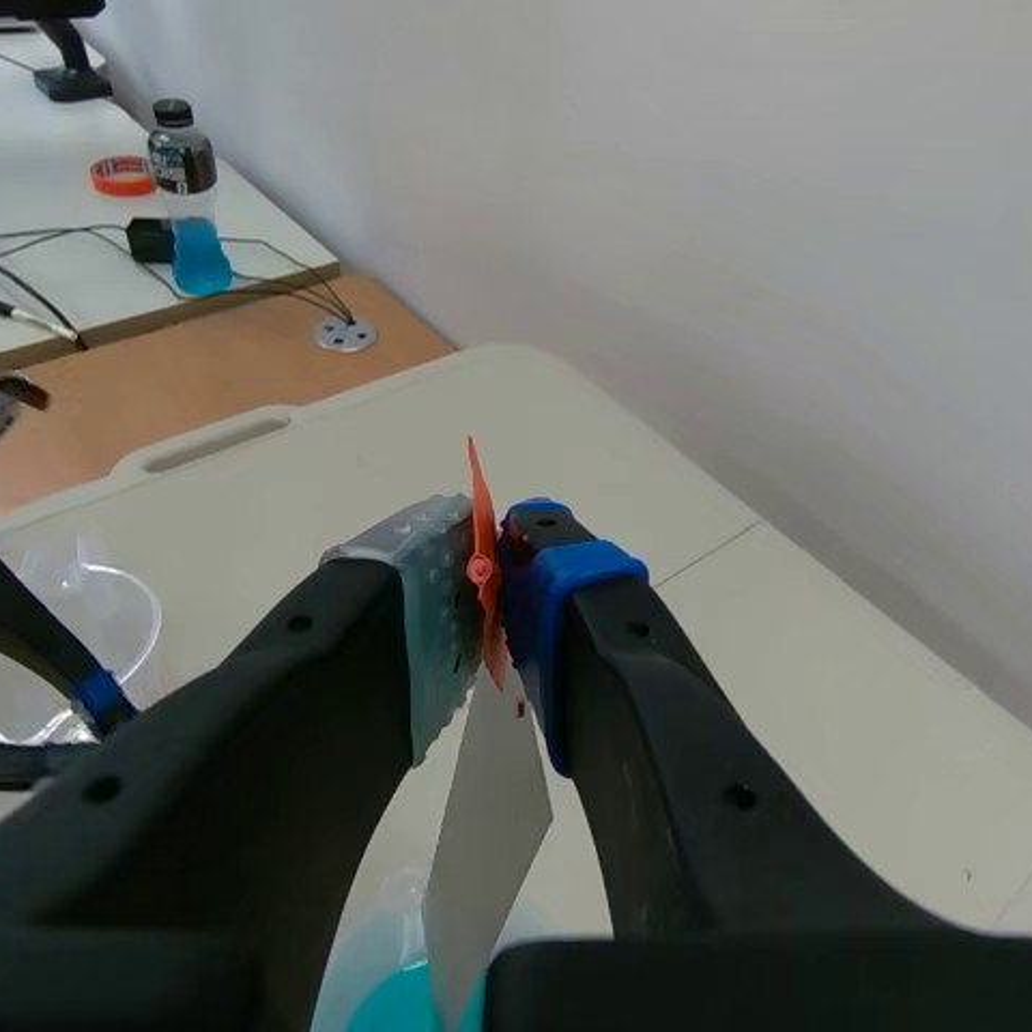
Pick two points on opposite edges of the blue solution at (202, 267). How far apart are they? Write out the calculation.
Real size ≈ 9.2 cm
Endpoints: (202, 218), (202, 295)
Size in the image = 295 - 218 = 77 px
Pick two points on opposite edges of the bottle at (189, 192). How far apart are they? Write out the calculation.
Real size ≈ 22.4 cm
Endpoints: (170, 100), (210, 293)
Size in the image = √((210 - 170)² + (293 - 100)²) = 197 px
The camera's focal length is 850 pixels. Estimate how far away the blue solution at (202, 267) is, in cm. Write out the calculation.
Depth = focal length · real size / size in the image = 850 · 9.2 / 77 = 101.6 cm
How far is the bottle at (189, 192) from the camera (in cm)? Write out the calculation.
Depth = focal length · real size / size in the image = 850 · 22.4 / 197 = 96.6 cm
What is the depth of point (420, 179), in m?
0.964
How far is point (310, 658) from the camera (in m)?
0.083
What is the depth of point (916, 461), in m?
0.643
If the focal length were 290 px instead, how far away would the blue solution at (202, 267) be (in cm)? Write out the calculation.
Depth = focal length · real size / size in the image = 290 · 9.2 / 77 = 34.6 cm
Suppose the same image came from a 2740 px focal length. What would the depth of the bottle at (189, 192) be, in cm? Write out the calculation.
Depth = focal length · real size / size in the image = 2740 · 22.4 / 197 = 311.6 cm
